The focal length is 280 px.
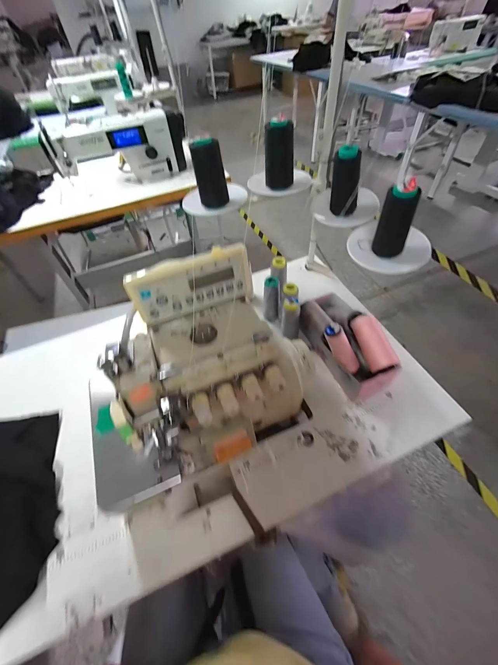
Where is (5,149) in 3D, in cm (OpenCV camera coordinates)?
(-153.9, -115.6, 174.5)

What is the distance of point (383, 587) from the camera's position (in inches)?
36.18

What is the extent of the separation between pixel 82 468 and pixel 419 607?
1.121m

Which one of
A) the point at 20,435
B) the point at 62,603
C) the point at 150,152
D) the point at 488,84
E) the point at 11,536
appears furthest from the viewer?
the point at 488,84

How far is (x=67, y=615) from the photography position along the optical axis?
0.365m

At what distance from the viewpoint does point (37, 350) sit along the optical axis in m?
0.655

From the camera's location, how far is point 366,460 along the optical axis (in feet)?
1.527

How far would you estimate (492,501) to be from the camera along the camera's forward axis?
1.048 m

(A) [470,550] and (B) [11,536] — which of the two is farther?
(A) [470,550]

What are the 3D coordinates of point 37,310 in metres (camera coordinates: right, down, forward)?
(-1.476, -0.150, 1.923)

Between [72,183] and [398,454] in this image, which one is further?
[72,183]

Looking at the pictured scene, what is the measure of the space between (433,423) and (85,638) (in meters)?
1.231

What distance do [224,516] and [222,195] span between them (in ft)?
1.800

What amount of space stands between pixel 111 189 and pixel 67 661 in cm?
181.2

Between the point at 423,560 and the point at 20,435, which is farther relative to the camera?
the point at 423,560

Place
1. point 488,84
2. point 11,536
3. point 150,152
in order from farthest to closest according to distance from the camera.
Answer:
point 488,84 > point 150,152 > point 11,536

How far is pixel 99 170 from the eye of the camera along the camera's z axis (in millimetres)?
1329

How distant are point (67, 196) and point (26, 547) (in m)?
1.357

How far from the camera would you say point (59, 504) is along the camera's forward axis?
0.445 m

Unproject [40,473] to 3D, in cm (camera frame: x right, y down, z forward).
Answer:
(-35.6, 24.0, 47.1)

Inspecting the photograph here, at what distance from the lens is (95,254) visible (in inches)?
95.79

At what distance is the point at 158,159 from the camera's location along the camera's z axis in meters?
1.224

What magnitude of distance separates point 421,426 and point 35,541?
0.654 m
